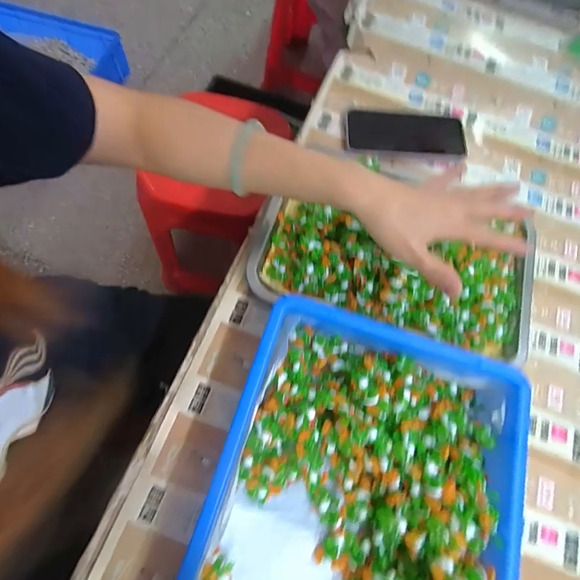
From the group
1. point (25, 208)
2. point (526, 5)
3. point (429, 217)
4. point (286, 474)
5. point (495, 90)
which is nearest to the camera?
point (429, 217)

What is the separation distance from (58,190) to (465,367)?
4.320 ft

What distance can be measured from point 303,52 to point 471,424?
1.768 metres

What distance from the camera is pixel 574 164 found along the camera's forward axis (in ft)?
1.543

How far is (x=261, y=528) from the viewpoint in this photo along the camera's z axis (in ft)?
1.002

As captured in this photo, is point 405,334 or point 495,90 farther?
point 495,90

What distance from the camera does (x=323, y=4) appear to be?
1.035 m

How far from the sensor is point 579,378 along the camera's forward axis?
37.2cm

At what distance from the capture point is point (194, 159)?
30.1 centimetres

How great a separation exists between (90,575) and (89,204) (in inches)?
46.14

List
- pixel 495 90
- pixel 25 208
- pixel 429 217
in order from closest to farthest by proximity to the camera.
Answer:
1. pixel 429 217
2. pixel 495 90
3. pixel 25 208

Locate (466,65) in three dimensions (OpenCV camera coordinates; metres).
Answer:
(0.255, -0.324, 0.490)

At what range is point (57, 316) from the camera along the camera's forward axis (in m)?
0.469

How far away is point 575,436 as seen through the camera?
1.158ft

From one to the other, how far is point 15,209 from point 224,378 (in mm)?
1130

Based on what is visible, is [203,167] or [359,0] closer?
[203,167]

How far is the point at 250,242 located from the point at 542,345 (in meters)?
0.352

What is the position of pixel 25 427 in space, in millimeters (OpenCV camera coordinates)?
(-203, 106, 261)

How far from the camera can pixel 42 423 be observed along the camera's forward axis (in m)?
0.473

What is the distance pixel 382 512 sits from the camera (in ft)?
0.944

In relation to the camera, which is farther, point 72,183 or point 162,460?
point 72,183

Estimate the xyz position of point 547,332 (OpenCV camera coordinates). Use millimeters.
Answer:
(294, 48, 387)

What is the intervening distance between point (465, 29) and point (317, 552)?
71.7 cm
